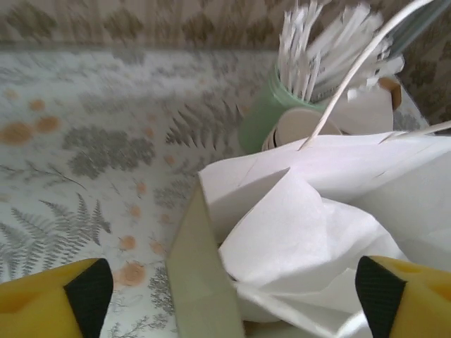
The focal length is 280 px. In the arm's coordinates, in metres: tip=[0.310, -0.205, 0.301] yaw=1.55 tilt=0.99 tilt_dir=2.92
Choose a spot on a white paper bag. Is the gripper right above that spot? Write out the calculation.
White paper bag: at (397, 179)
Where the gripper would land: (164, 306)
Offset right in the image ≈ 0.177 m
Offset up in the image ≈ 0.094 m
Image right, in the arm's axes = (cos(yaw), sin(yaw)) = (cos(1.55), sin(1.55)) = (0.021, 1.000)
Image up, in the arm's axes = (-sin(yaw), cos(yaw)) = (-1.000, 0.021)
Move = offset right * image right + offset up * image up = 0.177 * (0.021, 1.000) + 0.094 * (-1.000, 0.021) = (-0.090, 0.179) m
New position = tip + move = (0.310, -0.205) + (-0.090, 0.179) = (0.220, -0.026) m
Length of the move = sqrt((-0.090)^2 + 0.179^2) = 0.200 m
Lined up (within 0.02 m)? 0.200 >= 0.02, so no
